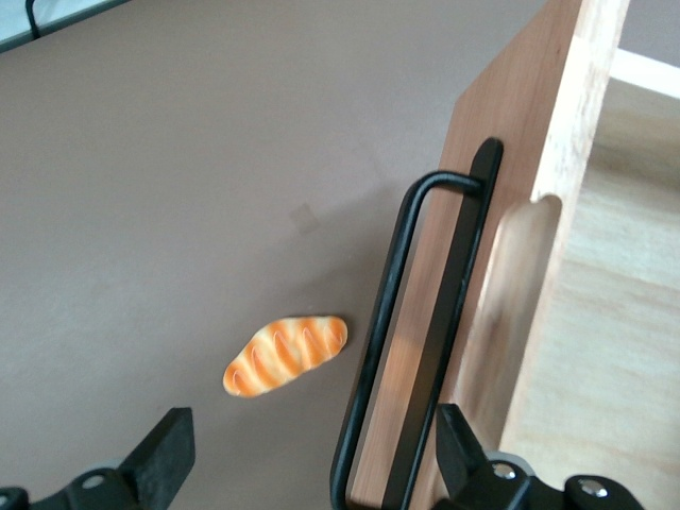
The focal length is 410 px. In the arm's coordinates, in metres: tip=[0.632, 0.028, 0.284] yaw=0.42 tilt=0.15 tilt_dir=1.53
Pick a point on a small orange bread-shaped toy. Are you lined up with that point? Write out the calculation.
Small orange bread-shaped toy: at (285, 354)
Going straight down, the gripper lands at: (312, 303)
Gap right in the image: about -0.028 m
Gap up in the image: about -0.045 m
Image right, in the arm's axes = (cos(yaw), sin(yaw)) = (cos(0.42), sin(0.42)) = (0.913, 0.408)
Image up, in the arm's axes = (-sin(yaw), cos(yaw)) = (-0.408, 0.913)
Move = gap right * image right + gap up * image up = -0.028 * (0.913, 0.408) + (-0.045) * (-0.408, 0.913) = (-0.007, -0.053) m
Goal = tip + move = (0.632, 0.028) + (-0.007, -0.053) = (0.625, -0.025) m
Distance to move = sqrt((-0.007)^2 + (-0.053)^2) = 0.053 m
Lined up (within 0.02 m)? 0.053 >= 0.02, so no
